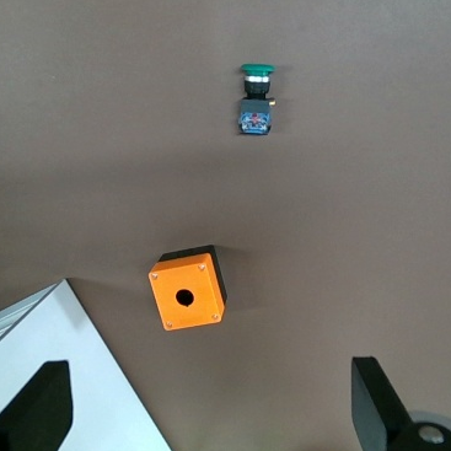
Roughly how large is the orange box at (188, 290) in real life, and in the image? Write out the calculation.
Actual size ≈ 9.5 cm
Edge pixels: (179, 250), (196, 325)
Size in pixels = √((196 - 179)² + (325 - 250)²) = 77 px
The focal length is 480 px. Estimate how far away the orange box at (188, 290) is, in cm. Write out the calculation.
Distance from the camera = focal length × actual size / size in pixels = 480 × 9.5 / 77 = 59.2 cm
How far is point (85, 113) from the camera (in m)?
0.585
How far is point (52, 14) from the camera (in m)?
0.561
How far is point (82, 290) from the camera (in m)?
0.643
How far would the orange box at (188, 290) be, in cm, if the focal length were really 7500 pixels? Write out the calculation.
Distance from the camera = focal length × actual size / size in pixels = 7500 × 9.5 / 77 = 925.3 cm
